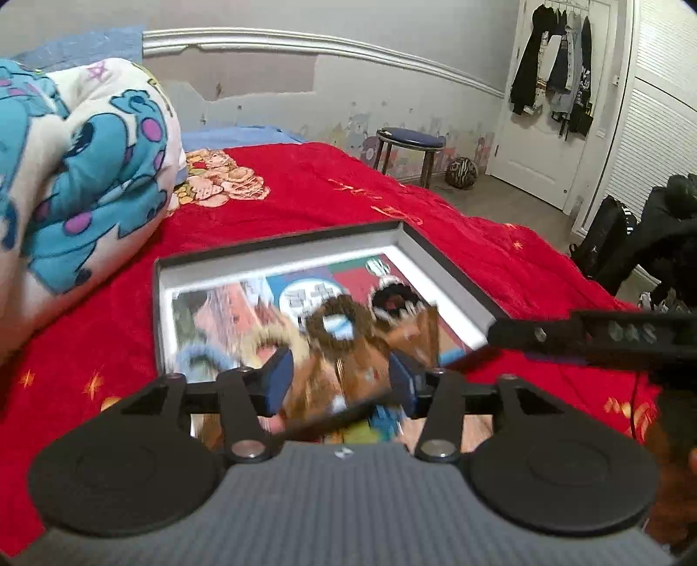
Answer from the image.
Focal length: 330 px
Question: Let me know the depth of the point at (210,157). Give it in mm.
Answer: 637

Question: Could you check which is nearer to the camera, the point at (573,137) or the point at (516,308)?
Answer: point at (516,308)

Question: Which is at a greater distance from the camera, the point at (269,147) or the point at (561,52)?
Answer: point at (561,52)

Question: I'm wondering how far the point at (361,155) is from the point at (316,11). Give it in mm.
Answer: 806

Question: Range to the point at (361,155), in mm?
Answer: 1639

